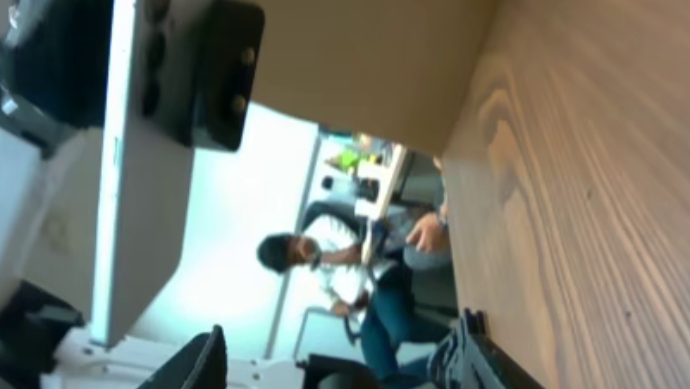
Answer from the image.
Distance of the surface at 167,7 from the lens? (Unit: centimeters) 19.3 centimeters
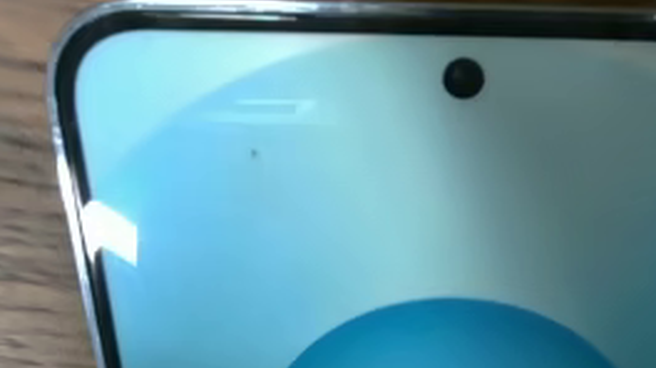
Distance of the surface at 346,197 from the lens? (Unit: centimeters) 6.7 centimeters
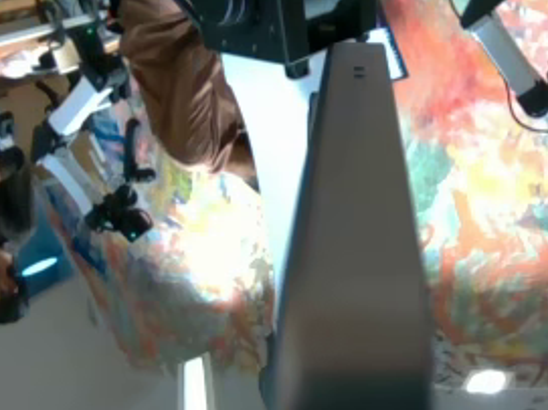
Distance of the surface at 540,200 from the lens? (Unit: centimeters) 251.8 centimeters
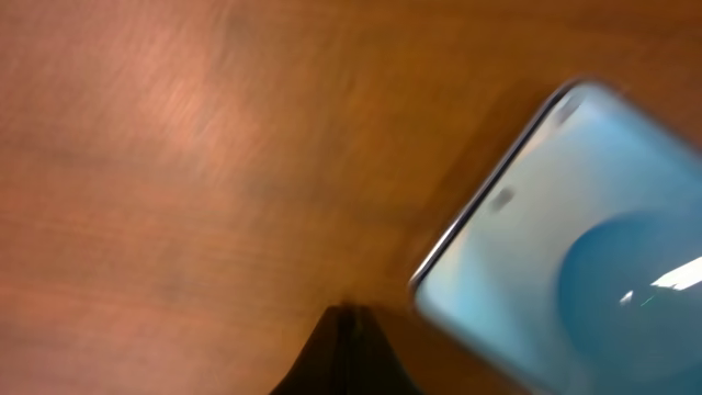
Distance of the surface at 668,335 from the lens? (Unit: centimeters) 9.5 centimeters
